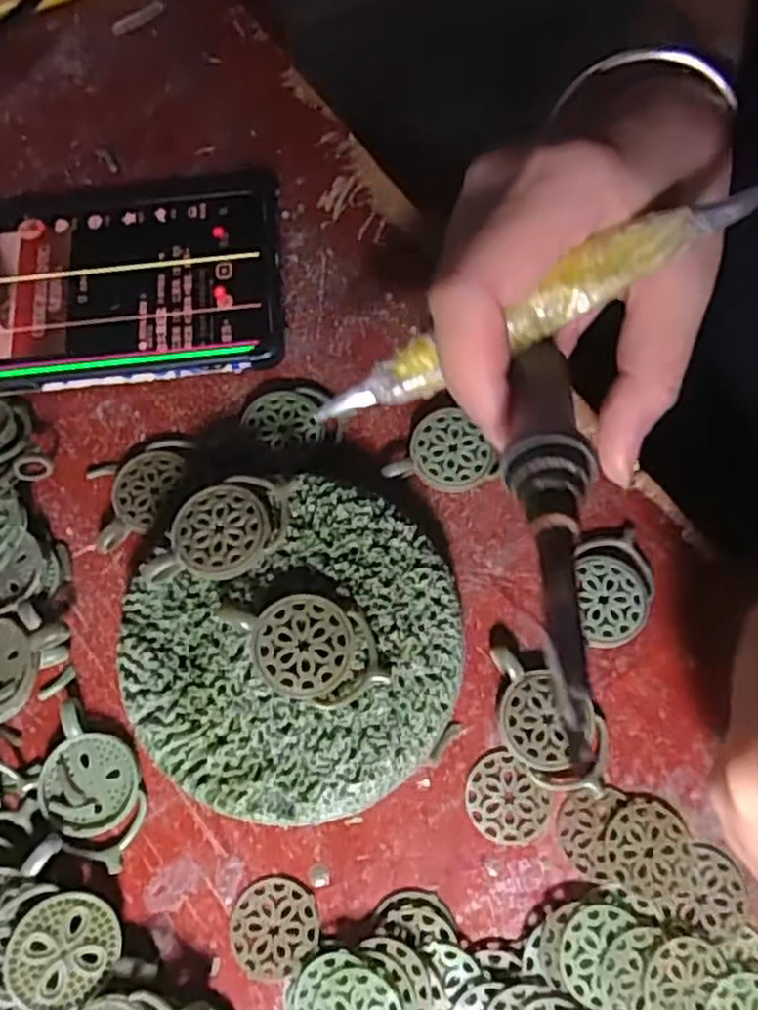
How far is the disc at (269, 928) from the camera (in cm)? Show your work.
Edge pixels: (274, 875), (274, 981)
Real size: about 3.1 cm
Apparent size = 981 - 875 = 106 px
Focal length: about 720 px
Depth = focal length * real size / apparent size = 720 * 3.1 / 106 = 21.1 cm
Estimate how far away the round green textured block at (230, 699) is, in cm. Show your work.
Edge pixels: (300, 474), (298, 826)
Real size: about 10.7 cm
Apparent size = sqrt((300 - 298)^2 + (826 - 474)^2) = 352 px
Depth = focal length * real size / apparent size = 720 * 10.7 / 352 = 21.9 cm
